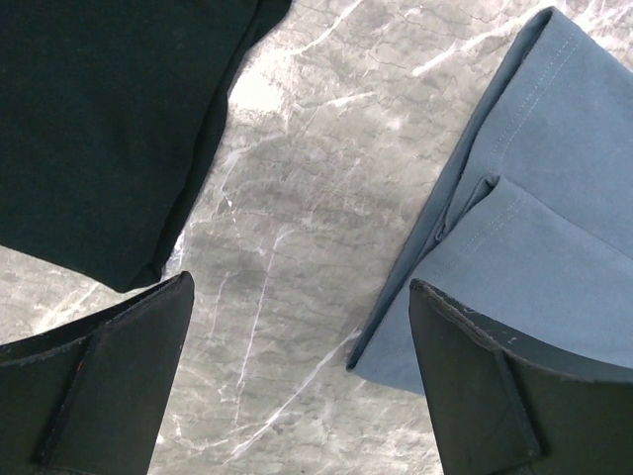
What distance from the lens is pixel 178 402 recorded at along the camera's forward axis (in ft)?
0.737

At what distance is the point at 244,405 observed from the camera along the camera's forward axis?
0.232 metres

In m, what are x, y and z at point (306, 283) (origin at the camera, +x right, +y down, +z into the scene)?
(-0.005, 0.024, 0.218)

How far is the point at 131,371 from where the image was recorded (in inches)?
3.98

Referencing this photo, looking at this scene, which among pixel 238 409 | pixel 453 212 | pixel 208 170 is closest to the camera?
pixel 208 170

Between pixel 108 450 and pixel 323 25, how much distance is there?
7.38 inches

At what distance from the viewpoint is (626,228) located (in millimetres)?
237

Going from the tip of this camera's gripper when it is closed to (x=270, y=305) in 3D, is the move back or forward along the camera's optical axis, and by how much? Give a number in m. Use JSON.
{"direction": "forward", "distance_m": 0.069}

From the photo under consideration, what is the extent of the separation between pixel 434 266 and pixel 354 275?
0.045 m

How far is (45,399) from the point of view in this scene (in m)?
0.069

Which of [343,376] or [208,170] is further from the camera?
[343,376]

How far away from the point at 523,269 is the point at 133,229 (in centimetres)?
21.2

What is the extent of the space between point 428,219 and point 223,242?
11.4 centimetres

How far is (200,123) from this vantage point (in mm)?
163

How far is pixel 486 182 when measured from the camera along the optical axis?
207 mm

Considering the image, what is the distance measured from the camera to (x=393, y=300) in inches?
8.91

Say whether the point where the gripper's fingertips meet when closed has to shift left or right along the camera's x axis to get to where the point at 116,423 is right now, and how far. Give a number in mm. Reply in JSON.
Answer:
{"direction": "left", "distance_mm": 43}

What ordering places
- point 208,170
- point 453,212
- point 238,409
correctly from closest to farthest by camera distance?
point 208,170
point 453,212
point 238,409

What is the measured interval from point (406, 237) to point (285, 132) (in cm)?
9.0

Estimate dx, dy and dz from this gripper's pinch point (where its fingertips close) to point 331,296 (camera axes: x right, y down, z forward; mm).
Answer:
(15, 15, 73)

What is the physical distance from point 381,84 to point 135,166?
0.408ft

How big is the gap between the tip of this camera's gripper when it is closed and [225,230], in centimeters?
7.2

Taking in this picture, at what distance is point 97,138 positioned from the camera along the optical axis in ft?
0.511

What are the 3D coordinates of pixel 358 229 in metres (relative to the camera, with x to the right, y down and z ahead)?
(0.024, -0.006, 0.215)

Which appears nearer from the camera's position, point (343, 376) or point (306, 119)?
point (306, 119)

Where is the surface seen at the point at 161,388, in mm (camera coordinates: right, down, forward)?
(-48, 47, 121)

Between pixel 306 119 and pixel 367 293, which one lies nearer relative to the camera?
pixel 306 119
